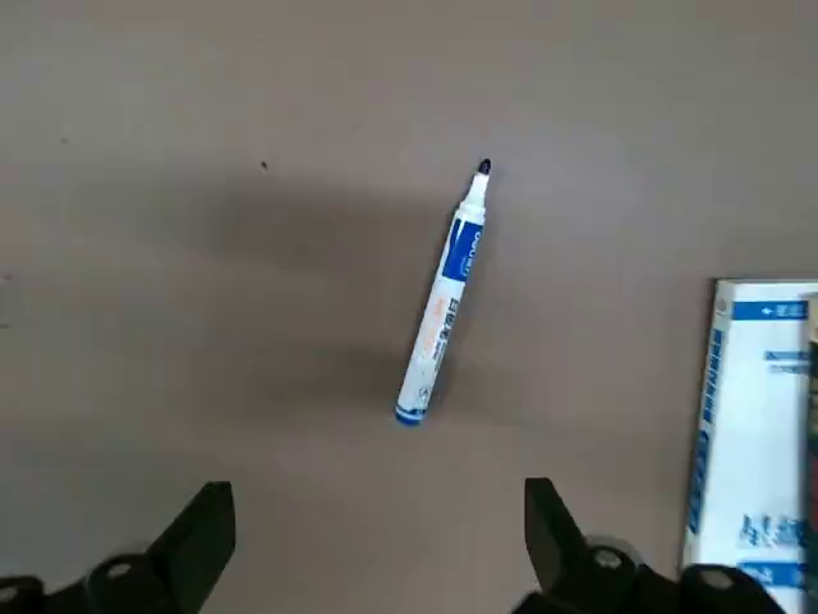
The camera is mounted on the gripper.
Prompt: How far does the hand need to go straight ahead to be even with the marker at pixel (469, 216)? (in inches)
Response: 3.5 in

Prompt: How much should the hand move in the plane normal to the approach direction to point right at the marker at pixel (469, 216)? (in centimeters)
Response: Right 3.6 cm, up 8.9 cm

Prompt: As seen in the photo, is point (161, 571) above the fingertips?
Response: No

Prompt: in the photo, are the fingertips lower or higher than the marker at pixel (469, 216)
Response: Lower

